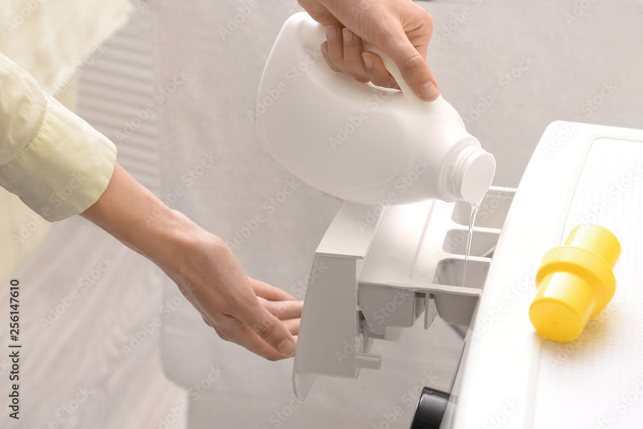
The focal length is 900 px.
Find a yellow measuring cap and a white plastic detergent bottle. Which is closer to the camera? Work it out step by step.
Yellow measuring cap: at (574, 283), depth ≈ 72.7 cm
White plastic detergent bottle: at (362, 130), depth ≈ 88.7 cm
Compare the depths: 72.7 < 88.7
Closer to the camera: yellow measuring cap
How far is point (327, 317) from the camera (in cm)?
89.2
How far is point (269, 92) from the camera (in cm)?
93.8
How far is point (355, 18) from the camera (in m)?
0.920
